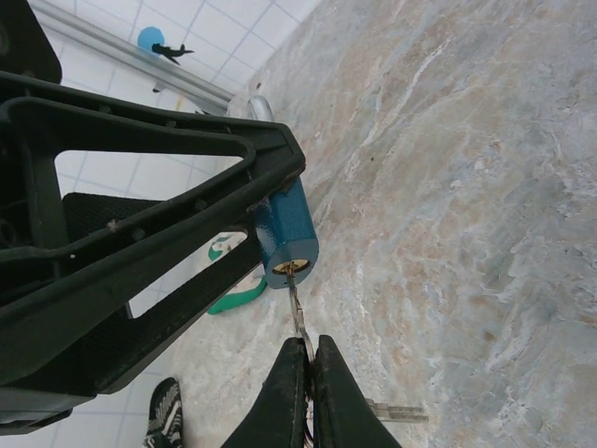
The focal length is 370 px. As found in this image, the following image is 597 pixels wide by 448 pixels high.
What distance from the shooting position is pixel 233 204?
85 millimetres

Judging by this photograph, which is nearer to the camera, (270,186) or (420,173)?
(270,186)

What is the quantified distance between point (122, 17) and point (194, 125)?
0.65 metres

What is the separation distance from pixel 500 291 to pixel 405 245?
0.218ft

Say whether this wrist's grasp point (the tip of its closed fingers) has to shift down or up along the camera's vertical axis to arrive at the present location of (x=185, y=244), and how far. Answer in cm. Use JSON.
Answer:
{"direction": "up", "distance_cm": 3.0}

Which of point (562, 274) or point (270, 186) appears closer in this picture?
point (270, 186)

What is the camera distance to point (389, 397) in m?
0.20

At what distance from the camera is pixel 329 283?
0.906ft

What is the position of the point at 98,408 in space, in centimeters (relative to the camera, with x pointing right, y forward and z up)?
(-32.0, 56.7, -28.9)

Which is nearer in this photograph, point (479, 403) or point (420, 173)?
point (479, 403)

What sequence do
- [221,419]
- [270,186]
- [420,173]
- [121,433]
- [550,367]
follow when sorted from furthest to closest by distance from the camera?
[121,433] > [221,419] > [420,173] > [550,367] > [270,186]

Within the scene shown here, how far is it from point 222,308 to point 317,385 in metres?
0.36

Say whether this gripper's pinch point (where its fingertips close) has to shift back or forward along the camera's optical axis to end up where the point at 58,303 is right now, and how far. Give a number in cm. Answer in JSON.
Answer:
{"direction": "back", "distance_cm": 3.4}

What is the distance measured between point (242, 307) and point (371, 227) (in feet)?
0.65

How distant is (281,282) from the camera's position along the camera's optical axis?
0.374 ft

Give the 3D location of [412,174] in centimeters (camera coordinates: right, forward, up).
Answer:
(7.2, 23.6, 3.3)

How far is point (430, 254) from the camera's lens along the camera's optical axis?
0.20 metres

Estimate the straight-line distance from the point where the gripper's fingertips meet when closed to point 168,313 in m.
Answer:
0.05

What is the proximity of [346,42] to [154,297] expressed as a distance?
0.50 metres

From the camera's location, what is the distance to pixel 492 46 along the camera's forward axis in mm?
210

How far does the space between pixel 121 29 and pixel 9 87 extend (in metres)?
0.67

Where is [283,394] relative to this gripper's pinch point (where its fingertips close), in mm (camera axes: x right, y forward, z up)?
(-5, -30, 4)

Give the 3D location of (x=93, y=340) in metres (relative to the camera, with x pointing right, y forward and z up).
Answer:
(-0.062, 0.107, -0.034)

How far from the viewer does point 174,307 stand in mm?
114

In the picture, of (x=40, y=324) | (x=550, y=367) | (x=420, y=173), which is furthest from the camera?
(x=420, y=173)

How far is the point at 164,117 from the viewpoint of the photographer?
0.302 feet

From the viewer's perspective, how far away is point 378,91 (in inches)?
11.59
